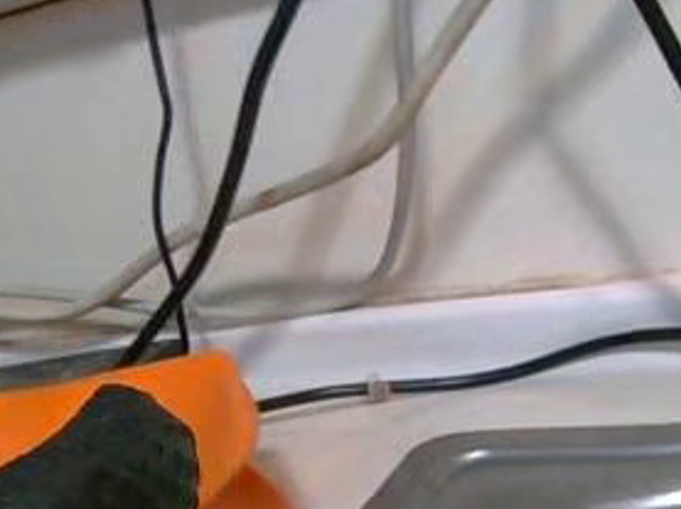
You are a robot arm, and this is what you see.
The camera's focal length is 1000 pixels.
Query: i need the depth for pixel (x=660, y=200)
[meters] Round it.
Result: 0.39
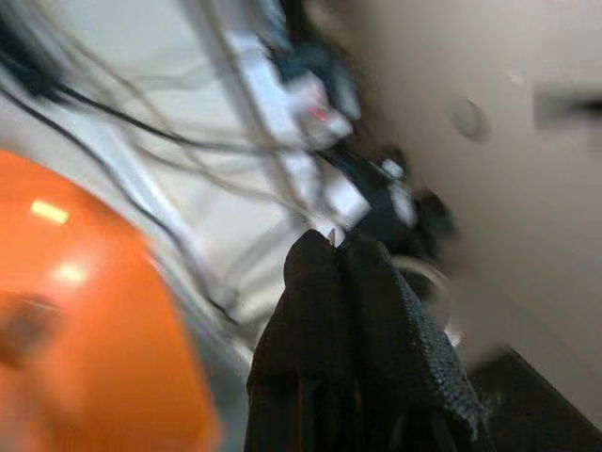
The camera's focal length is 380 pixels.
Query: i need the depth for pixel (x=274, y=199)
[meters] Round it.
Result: 0.57
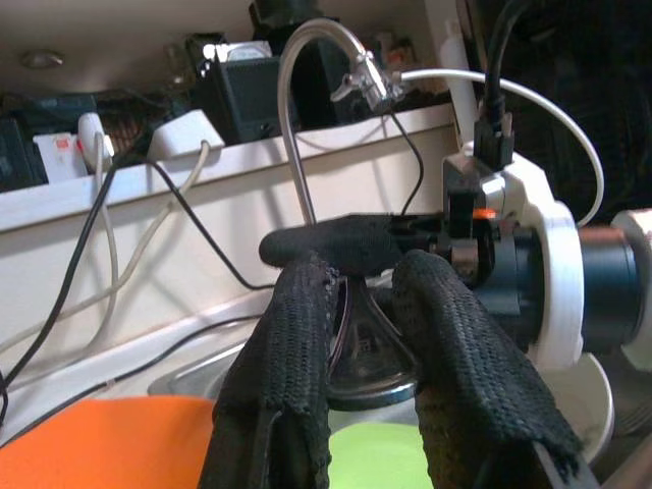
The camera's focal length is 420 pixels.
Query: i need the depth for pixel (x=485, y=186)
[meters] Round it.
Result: 0.17
